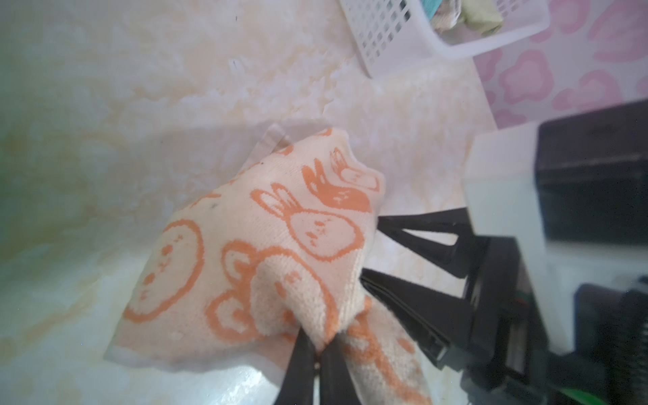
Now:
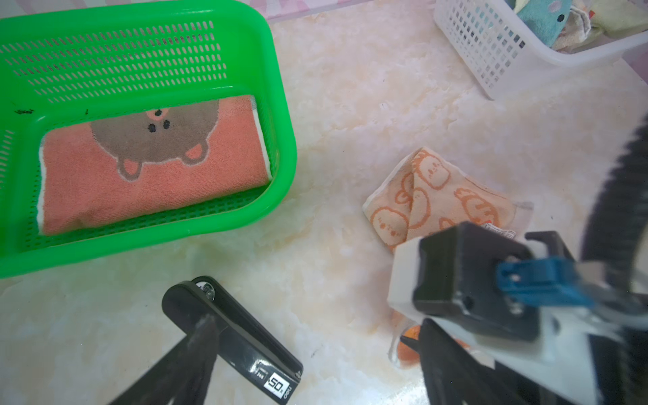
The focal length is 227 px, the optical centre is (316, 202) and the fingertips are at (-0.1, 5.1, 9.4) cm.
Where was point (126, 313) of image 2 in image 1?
out of view
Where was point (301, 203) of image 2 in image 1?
[68, 250]
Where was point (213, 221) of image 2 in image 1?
out of view
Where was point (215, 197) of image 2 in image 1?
out of view
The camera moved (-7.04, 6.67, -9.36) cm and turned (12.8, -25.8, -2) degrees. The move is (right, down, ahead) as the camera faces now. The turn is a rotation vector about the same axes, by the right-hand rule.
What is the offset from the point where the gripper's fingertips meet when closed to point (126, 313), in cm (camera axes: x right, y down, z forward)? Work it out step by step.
Same point in image 1: out of view, so can't triangulate
Estimated depth ≈ 25.0 cm
Right of the camera ≈ -20.9 cm
Down from the camera ≈ 11.5 cm
Offset = (right, down, depth) − fingertips = (-20.9, 11.5, 25.0) − (-0.1, 5.1, 9.4) = (-20.8, 6.4, 15.6) cm
Between the fingers? no
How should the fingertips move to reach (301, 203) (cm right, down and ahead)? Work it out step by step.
Same point in image 1: (68, 250)
Lens distortion: small
Corrected for the turn = (68, 250) rotated by (-12.8, 25.8, 2) degrees = (217, 279)
Shift in x = 217 − 301 = -84 px
Pixels from centre = 217 − 316 = -99 px
Depth = (focal length × move right − pixels from centre × move ahead) ÷ shift = (227 × (-7.04) − (-99) × (-9.36)) ÷ (-84) = (-1598.08 − 926.64) ÷ (-84) = -2524.72 ÷ (-84) = 30.1 cm
Right of the camera = (x − centre x) × depth ÷ focal length = (301 − 316) × 30.1 ÷ 227 = -2.0 cm
Down from the camera = (y − centre y) × depth ÷ focal length = (203 − 202) × 30.1 ÷ 227 = 0.1 cm
Offset = (right, down, depth) − fingertips = (-2.0, 0.1, 30.1) − (-0.1, 5.1, 9.4) = (-1.9, -5.0, 20.7) cm
Between the fingers? no
